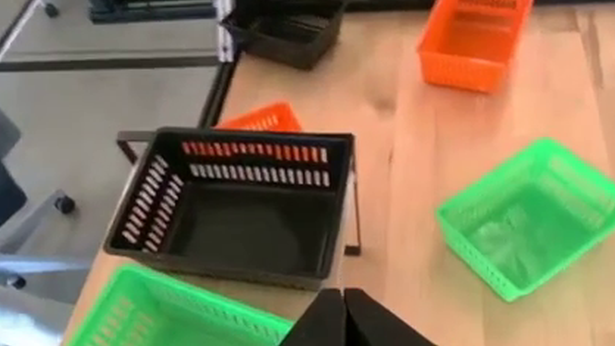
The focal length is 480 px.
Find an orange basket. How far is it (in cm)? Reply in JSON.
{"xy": [480, 11], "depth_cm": 66.1}
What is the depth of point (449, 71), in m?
0.59
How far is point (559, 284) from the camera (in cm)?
46.1
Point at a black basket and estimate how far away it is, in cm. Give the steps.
Location: (228, 214)
Edges: (129, 185), (342, 213)
Apparent size = √((342 - 129)² + (213 - 185)²) = 215 px
Real size ≈ 15.9 cm
Distance from the camera = focal length · real size / apparent size = 480 · 15.9 / 215 = 35.5 cm
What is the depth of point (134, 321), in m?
0.32
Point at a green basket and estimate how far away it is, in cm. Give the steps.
Location: (543, 208)
Edges: (467, 263), (594, 168)
Apparent size = √((594 - 467)² + (263 - 168)²) = 159 px
Real size ≈ 15.6 cm
Distance from the camera = focal length · real size / apparent size = 480 · 15.6 / 159 = 47.1 cm
